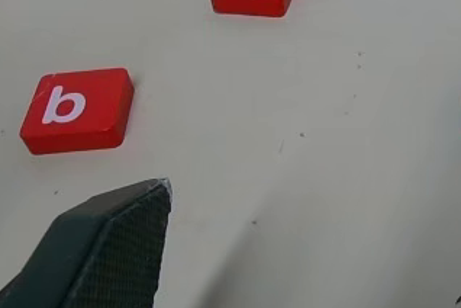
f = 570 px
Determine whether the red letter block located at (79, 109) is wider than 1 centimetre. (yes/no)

Yes.

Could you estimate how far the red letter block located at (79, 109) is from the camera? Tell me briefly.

Around 18.9 centimetres.

